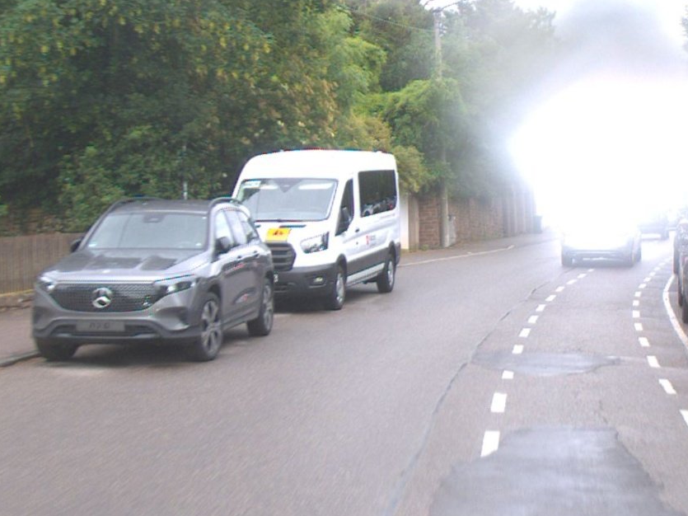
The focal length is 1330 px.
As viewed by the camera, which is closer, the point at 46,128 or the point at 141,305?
the point at 141,305

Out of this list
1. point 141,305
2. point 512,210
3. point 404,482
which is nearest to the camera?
point 404,482

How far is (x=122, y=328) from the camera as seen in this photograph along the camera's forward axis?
13590mm

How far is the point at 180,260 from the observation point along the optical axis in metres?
14.5

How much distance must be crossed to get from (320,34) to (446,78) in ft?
68.2

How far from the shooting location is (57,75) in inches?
959

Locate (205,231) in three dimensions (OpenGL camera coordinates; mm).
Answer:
(-1634, 306, -16089)

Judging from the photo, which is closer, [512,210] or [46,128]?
[46,128]

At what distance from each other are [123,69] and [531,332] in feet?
42.0

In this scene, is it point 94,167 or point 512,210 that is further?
point 512,210

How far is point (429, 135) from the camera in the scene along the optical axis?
49.0 m

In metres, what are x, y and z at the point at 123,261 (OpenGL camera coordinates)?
(-2.22, -0.03, -13.76)

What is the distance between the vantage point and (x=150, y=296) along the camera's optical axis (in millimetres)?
13700

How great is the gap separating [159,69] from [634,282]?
1022 centimetres

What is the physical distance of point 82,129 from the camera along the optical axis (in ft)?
87.1

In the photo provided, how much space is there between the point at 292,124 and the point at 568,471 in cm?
2194

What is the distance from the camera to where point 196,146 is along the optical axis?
2940 cm

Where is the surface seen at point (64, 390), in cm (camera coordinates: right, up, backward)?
(-250, -113, -1235)

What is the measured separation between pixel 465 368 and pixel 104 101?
15.0m

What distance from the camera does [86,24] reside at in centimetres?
2418

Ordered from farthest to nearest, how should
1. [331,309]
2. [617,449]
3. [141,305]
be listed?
[331,309], [141,305], [617,449]

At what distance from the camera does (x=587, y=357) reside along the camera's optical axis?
14.4 m

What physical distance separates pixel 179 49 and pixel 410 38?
28.4 m
